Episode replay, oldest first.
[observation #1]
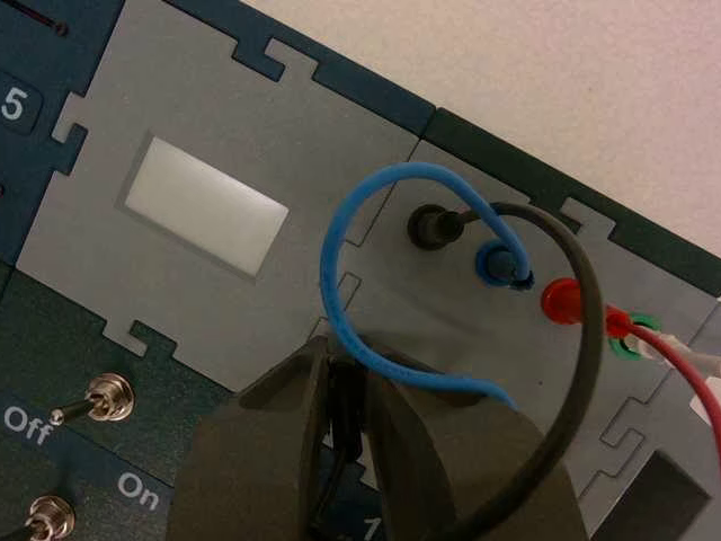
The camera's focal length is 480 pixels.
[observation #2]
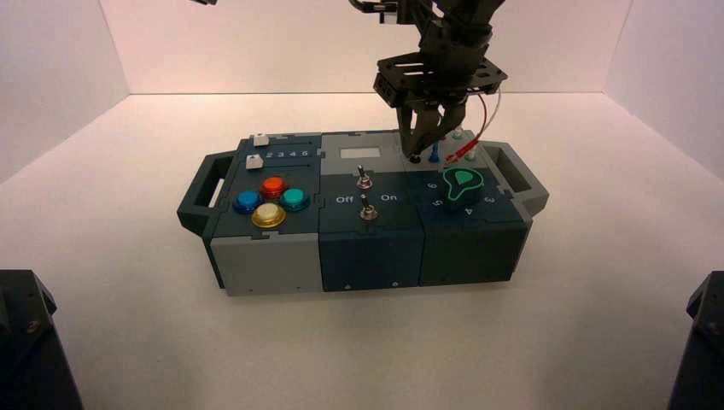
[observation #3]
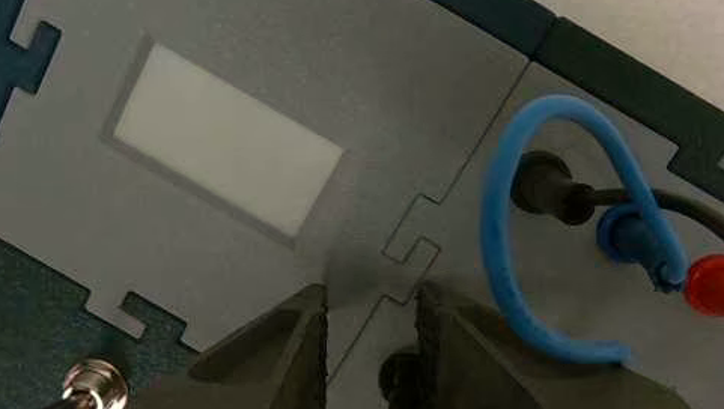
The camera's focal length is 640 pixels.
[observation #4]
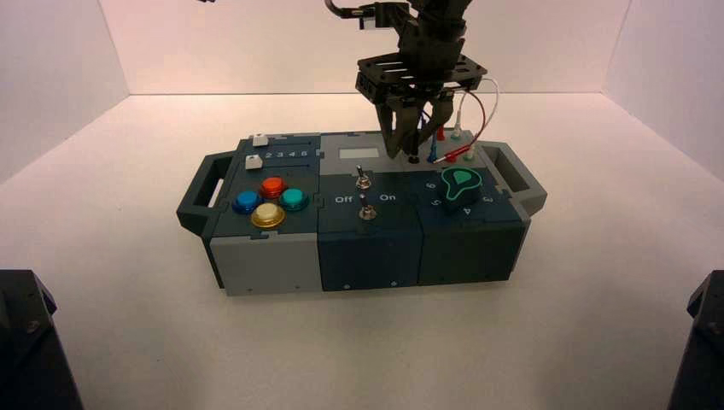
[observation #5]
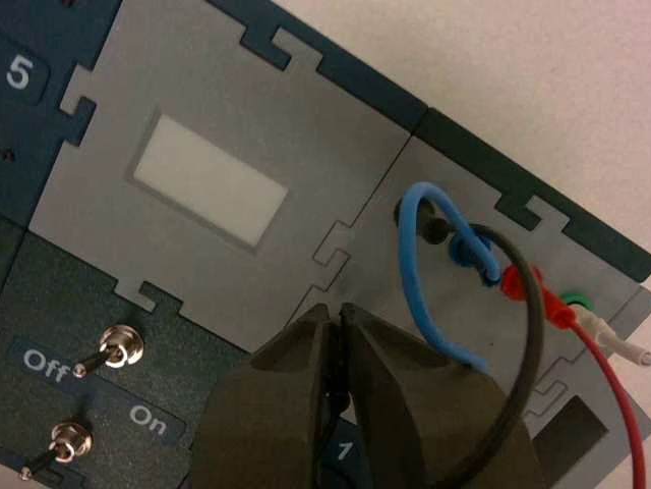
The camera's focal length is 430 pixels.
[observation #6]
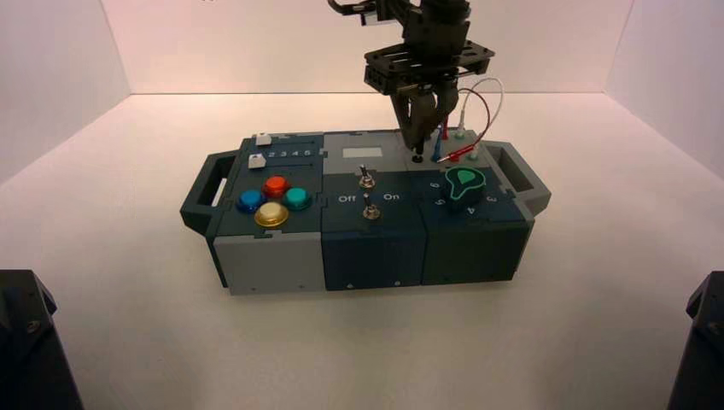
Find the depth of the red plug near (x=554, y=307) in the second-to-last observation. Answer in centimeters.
Approximately 12.7cm.
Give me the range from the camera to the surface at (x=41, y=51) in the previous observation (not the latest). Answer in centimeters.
Depth: 13.3cm.
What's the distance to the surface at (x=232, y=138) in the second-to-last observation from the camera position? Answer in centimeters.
Looks like 14.2cm.
